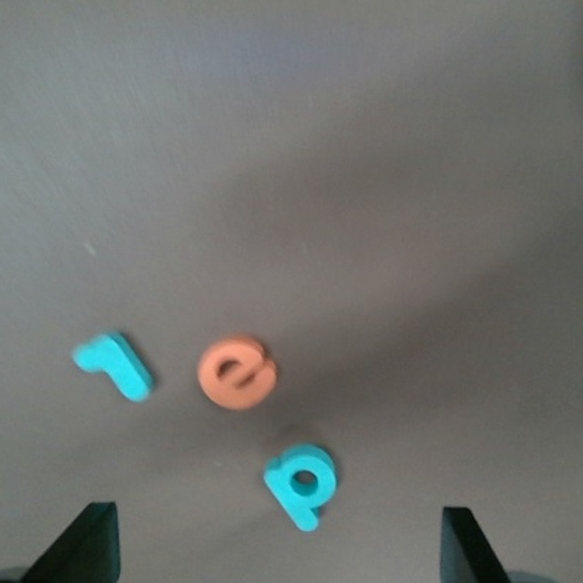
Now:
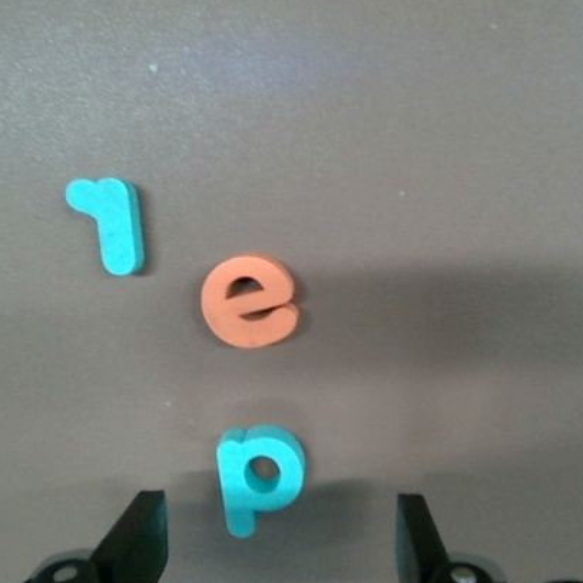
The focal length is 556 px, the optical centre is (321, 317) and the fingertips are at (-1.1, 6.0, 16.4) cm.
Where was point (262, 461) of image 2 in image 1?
[300, 473]
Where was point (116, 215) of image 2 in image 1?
[117, 361]
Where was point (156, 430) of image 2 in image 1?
[216, 483]
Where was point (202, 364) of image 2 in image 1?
[227, 427]
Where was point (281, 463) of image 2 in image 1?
[314, 470]
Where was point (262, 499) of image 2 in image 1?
[312, 498]
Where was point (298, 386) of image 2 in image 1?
[301, 412]
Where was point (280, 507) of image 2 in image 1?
[327, 500]
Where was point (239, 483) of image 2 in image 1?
[291, 494]
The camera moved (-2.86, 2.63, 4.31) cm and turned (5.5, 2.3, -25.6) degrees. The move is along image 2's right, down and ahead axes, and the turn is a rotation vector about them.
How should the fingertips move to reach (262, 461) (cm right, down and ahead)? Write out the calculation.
In image 1: (300, 473)
Lens distortion: small
With the camera's turn undone = (300, 473) rotated by (-5.5, -2.3, 25.6) degrees = (198, 501)
Parallax in x = 198 - 262 = -64 px
Pixels from centre = 198 - 321 = -123 px
Depth = (focal length * move right - pixels from centre * move ahead) / parallax = (556 * (-2.86) - (-123) * 4.31) / (-64) = (-1590.16 - (-530.13)) / (-64) = -1060.03 / (-64) = 16.6 cm
Right of the camera = (x - centre x) * depth / focal length = (262 - 321) * 16.6 / 556 = -1.8 cm
Down from the camera = (y - centre y) * depth / focal length = (461 - 317) * 16.6 / 556 = 4.3 cm
Offset = (right, down, depth) - fingertips = (-1.8, 4.3, 16.6) - (-1.1, 6.0, 16.4) = (-0.7, -1.7, 0.2) cm
Is that point where the fingertips would close? maybe
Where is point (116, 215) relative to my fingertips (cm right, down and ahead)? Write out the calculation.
In image 1: (117, 361)
Lens distortion: small
With the camera's turn undone = (117, 361) rotated by (-5.5, -2.3, 25.6) degrees = (80, 315)
Parallax in y = 315 - 215 = 100 px
Pixels from centre = 315 - 317 = -2 px
Depth = (focal length * move down - pixels from centre * move ahead) / parallax = (556 * 2.63 - (-2) * 4.31) / 100 = (1462.28 - (-8.62)) / 100 = 1470.9 / 100 = 14.7 cm
Right of the camera = (x - centre x) * depth / focal length = (116 - 321) * 14.7 / 556 = -5.4 cm
Down from the camera = (y - centre y) * depth / focal length = (215 - 317) * 14.7 / 556 = -2.7 cm
Offset = (right, down, depth) - fingertips = (-5.4, -2.7, 14.7) - (-1.1, 6.0, 16.4) = (-4.3, -8.7, -1.7) cm
Is that point where the fingertips would close? no
